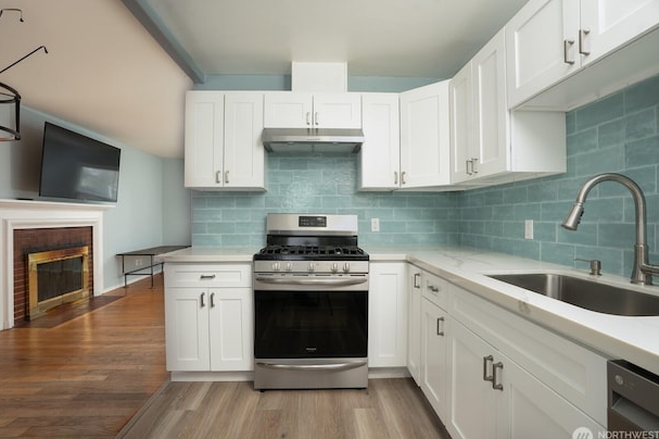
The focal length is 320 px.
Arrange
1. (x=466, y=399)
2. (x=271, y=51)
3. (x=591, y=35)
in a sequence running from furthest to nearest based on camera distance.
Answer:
(x=271, y=51), (x=466, y=399), (x=591, y=35)

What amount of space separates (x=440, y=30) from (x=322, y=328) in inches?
87.4

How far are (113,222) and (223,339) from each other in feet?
13.7

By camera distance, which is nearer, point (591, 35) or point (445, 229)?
point (591, 35)

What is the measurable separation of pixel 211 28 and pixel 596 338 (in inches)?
103

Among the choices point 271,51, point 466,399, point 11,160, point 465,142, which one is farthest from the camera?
point 11,160

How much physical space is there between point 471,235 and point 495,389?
1683mm

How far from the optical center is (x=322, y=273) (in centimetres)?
216

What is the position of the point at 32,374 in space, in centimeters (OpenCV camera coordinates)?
(-223, 116, 238)

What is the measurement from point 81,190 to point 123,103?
1.47m

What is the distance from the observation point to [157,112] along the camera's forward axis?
158 inches

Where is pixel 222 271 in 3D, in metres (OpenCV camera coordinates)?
(-0.74, 0.36, 2.21)

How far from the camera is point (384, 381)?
7.51 ft

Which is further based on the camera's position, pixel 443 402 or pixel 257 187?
pixel 257 187

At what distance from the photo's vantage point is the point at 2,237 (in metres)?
3.36

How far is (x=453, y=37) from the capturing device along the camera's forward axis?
2.37m

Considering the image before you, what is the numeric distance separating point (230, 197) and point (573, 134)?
2.39m

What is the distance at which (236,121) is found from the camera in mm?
2514

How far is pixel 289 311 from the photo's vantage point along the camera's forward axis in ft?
7.10

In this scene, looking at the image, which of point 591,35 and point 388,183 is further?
point 388,183

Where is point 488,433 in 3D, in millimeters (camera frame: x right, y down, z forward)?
(589, 794, 1207)

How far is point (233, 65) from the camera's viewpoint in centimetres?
274

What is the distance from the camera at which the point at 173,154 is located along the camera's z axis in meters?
6.47
